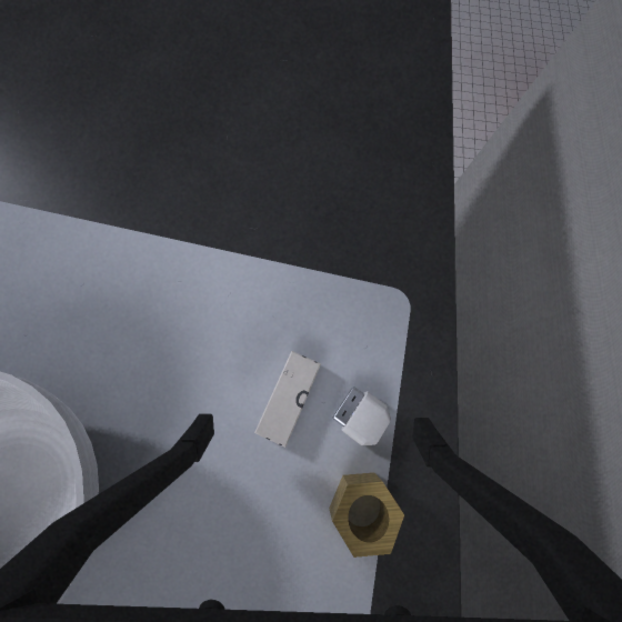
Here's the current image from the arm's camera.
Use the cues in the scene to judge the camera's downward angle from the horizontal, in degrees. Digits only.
75
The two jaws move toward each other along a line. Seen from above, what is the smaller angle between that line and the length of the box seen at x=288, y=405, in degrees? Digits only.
67
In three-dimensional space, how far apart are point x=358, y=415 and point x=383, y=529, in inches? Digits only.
2
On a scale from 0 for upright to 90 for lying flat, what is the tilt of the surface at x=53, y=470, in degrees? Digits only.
89
